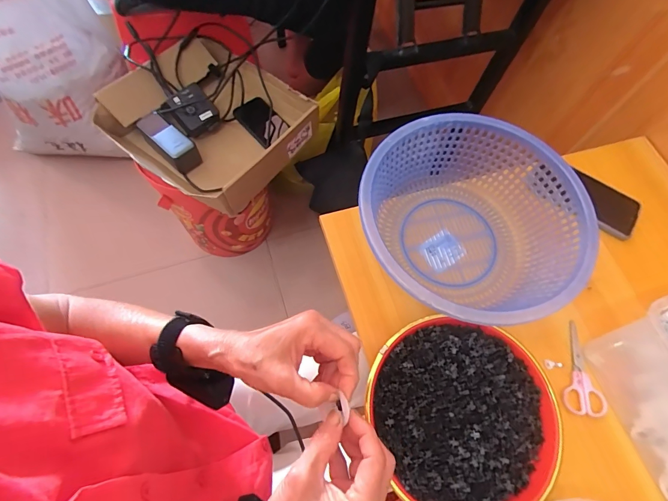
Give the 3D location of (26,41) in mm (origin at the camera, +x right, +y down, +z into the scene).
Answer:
(-669, -454, 772)

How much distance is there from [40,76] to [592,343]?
1.178 m

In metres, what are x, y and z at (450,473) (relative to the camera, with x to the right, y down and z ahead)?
(0.127, 0.243, 0.387)

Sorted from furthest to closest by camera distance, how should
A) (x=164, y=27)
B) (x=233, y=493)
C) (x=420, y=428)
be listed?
(x=164, y=27) → (x=420, y=428) → (x=233, y=493)

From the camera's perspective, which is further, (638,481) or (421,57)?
(421,57)

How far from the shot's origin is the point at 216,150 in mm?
731

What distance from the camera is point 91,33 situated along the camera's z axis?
2.819 feet

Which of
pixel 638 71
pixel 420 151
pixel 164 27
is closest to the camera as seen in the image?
pixel 420 151

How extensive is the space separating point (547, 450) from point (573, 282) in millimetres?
193

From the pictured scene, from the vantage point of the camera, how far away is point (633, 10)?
0.593 m

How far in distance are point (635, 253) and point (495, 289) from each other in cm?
23.6

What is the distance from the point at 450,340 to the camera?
17.15 inches

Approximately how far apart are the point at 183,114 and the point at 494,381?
2.270 ft

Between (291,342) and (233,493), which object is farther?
(233,493)

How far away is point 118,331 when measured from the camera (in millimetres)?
334

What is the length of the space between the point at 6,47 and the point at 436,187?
36.60 inches

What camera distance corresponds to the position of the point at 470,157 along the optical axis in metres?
0.520

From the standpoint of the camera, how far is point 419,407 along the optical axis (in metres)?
0.409

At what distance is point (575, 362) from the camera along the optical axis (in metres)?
0.456

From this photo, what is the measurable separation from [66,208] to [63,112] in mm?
474

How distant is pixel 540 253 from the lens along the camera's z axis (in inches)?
18.63

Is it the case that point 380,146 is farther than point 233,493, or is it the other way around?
point 380,146

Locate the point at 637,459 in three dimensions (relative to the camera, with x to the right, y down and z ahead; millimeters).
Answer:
(352, 243, 412)
